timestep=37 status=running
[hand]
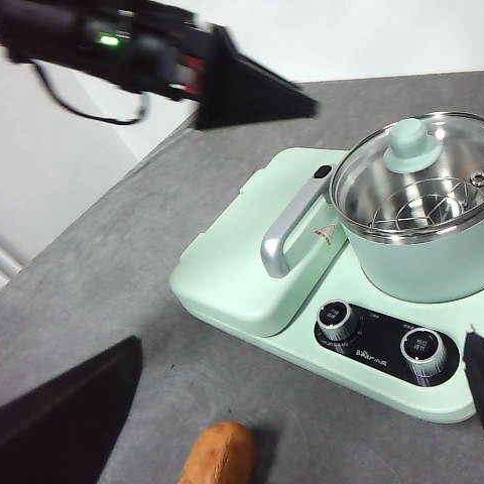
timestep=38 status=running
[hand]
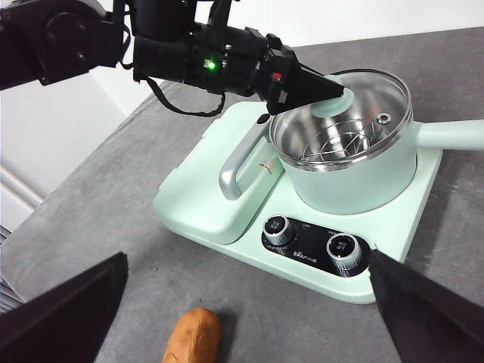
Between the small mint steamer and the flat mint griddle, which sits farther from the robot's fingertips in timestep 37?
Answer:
flat mint griddle
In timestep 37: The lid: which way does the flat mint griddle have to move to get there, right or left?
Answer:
right
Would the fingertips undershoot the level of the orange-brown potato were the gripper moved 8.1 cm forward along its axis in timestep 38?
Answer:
Yes.
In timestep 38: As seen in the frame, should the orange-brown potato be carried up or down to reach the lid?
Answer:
up
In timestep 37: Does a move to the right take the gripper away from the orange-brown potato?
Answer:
Yes.
